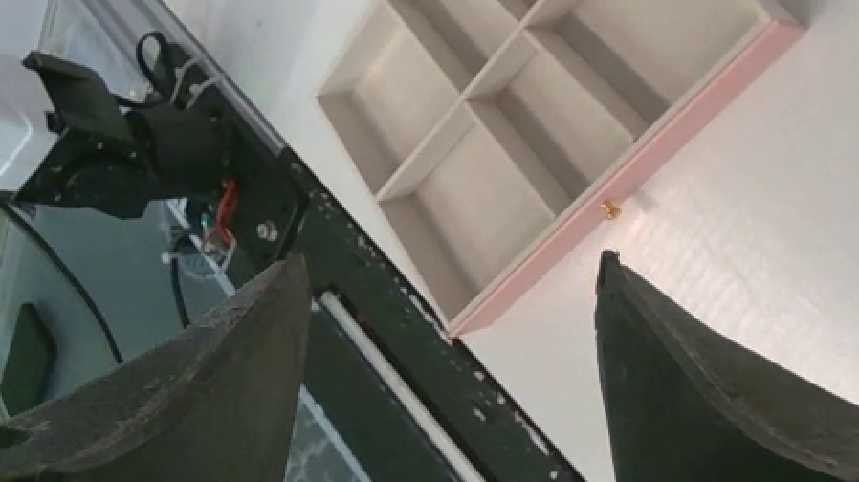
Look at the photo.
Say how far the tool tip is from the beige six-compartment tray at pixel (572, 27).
Something like 0.26 meters.
